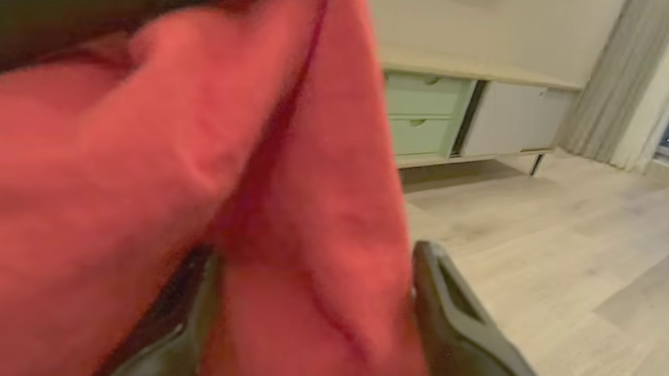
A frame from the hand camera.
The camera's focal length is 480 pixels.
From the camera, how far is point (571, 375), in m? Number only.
1.188
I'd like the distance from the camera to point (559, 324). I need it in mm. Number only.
1386
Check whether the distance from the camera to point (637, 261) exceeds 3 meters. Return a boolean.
false
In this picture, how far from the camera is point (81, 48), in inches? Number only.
3.7
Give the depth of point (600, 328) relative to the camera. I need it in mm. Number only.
1428
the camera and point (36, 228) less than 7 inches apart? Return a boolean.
true
